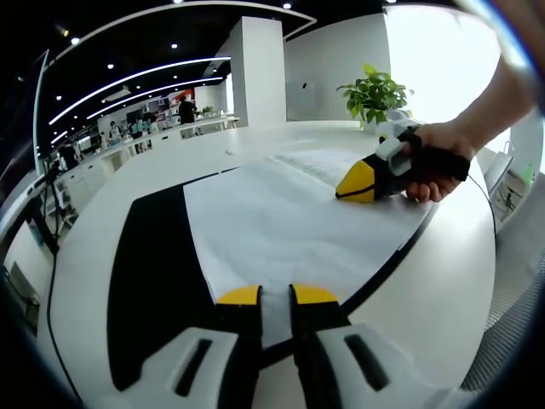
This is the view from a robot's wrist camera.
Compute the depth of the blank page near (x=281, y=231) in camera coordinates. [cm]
17.5

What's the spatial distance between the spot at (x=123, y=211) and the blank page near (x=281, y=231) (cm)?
28.4

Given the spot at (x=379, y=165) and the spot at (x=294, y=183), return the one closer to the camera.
spot at (x=379, y=165)

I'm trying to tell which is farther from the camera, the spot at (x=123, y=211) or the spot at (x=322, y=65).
spot at (x=322, y=65)

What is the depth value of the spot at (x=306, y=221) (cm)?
18.3

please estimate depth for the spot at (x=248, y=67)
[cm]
216.4

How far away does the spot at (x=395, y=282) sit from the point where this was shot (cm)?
11.4

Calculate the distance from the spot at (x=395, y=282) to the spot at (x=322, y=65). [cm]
352.6

